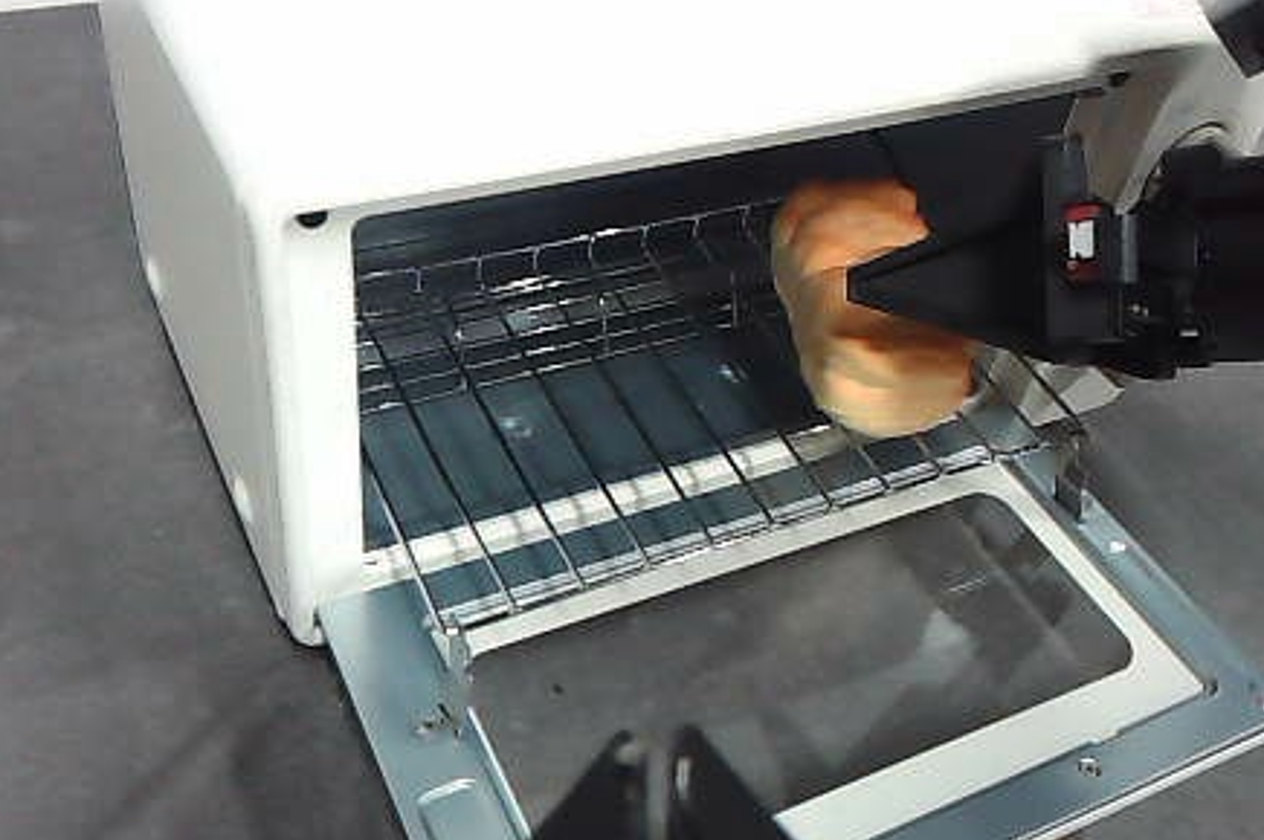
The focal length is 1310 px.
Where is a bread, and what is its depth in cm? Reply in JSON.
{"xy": [891, 378], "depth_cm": 46.9}
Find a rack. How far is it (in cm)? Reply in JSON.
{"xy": [589, 415], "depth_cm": 52.1}
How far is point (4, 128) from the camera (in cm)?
63.2
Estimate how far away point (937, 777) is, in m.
0.414
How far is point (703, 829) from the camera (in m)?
0.098
